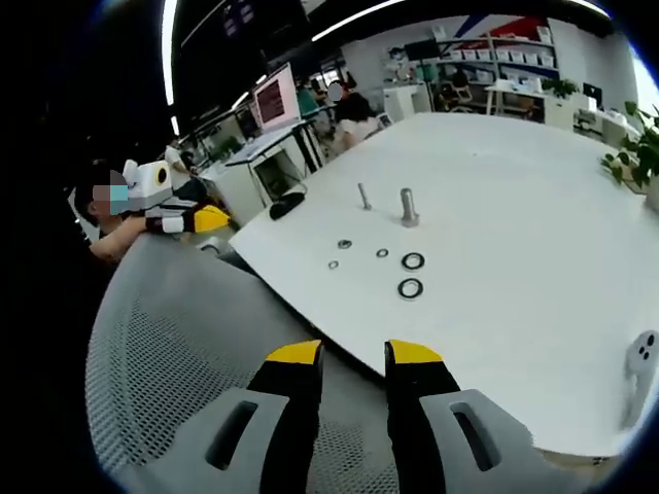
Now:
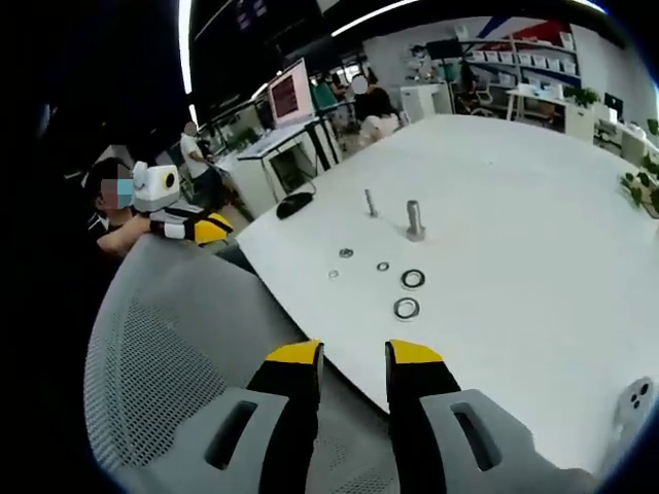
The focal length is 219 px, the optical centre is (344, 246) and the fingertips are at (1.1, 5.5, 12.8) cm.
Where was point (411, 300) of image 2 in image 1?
[414, 280]
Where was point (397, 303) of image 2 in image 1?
[401, 284]
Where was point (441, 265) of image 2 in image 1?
[437, 246]
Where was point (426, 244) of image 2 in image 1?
[422, 229]
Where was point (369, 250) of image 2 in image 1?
[366, 240]
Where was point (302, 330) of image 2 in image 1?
[306, 319]
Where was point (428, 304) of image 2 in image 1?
[430, 282]
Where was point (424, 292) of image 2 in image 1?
[425, 272]
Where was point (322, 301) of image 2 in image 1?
[325, 290]
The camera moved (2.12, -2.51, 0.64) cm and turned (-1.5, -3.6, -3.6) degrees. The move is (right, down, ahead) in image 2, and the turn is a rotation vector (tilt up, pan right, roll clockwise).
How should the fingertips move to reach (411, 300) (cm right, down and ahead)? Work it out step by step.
Match in image 1: (414, 280)
Lens distortion: too large to triangulate
Estimated depth ≈ 27.7 cm
Right of the camera ≈ 9.0 cm
Down from the camera ≈ 7.2 cm
Offset = (right, down, depth) - fingertips = (9.0, 7.2, 27.7) - (1.1, 5.5, 12.8) = (7.9, 1.7, 14.9) cm
Would closing now pinch that exact spot? no
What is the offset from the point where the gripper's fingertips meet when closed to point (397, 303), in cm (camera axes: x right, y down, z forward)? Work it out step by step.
Match in image 1: (401, 284)
Lens distortion: small
With the camera's turn undone = (401, 284) rotated by (1.5, 3.6, 3.6) degrees = (413, 283)
Disparity in y = 283 - 303 = -20 px
Pixels from centre = 283 - 246 = 37 px
Depth = (focal length · move down - pixels from centre · move ahead) / disparity = (219 · (-2.51) - 37 · 0.64) / (-20) = (-549.69 - 23.68) / (-20) = -573.37 / (-20) = 28.7 cm
Right of the camera ≈ 7.4 cm
Down from the camera ≈ 7.8 cm
Offset = (right, down, depth) - fingertips = (7.4, 7.8, 28.7) - (1.1, 5.5, 12.8) = (6.3, 2.3, 15.9) cm
Would closing now pinch that exact spot? no
